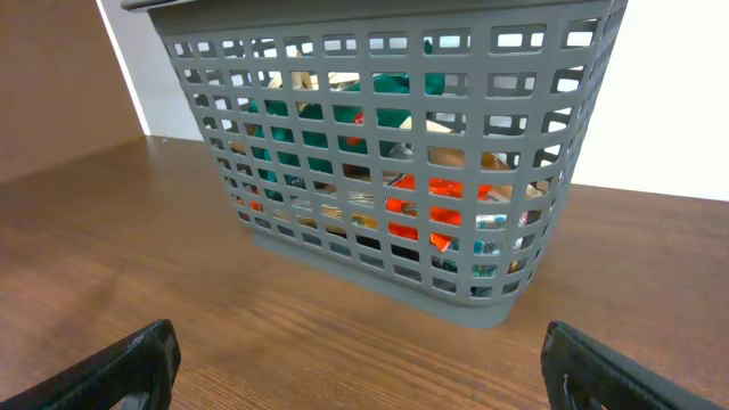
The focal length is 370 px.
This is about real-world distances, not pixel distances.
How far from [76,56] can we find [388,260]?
95.3 cm

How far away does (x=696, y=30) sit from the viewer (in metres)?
0.427

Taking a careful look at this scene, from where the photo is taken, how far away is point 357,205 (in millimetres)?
309

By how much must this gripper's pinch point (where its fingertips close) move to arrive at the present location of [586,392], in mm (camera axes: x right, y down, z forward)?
(49, 6, -16)

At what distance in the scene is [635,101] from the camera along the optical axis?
484 millimetres

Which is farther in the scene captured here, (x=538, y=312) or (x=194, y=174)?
(x=194, y=174)

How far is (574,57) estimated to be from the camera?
0.613ft

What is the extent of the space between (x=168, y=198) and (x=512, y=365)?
0.577 meters

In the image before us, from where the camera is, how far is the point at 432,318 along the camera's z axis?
0.343 metres

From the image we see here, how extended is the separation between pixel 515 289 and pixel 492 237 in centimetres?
7.8

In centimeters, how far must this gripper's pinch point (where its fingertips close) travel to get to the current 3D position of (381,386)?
21.9

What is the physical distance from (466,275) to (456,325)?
0.073m

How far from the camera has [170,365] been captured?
0.299 ft

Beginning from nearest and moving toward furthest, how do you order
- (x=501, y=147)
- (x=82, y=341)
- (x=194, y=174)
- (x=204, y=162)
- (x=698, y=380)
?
(x=501, y=147)
(x=698, y=380)
(x=82, y=341)
(x=194, y=174)
(x=204, y=162)

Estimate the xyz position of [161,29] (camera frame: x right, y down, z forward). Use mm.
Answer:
(-179, -156, 327)

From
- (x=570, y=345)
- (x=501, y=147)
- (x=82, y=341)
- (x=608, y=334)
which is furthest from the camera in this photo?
(x=82, y=341)

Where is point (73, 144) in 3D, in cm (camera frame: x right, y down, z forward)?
(-68.9, -14.3, 87.6)

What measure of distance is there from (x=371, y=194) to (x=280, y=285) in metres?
0.175

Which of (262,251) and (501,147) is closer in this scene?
(501,147)

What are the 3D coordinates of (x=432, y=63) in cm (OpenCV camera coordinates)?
(4.0, -8.0, 20.9)

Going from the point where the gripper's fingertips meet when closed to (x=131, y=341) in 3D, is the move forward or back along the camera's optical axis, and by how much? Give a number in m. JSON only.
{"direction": "back", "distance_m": 0.017}

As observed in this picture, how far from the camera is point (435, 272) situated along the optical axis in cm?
30.1

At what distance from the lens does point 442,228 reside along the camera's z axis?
0.884 ft

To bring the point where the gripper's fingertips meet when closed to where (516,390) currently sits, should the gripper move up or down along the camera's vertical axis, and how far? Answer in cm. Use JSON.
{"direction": "down", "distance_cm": 10.4}

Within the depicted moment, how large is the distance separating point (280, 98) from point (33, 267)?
0.434 m

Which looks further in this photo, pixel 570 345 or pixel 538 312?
pixel 538 312

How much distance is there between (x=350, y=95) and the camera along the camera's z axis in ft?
0.828
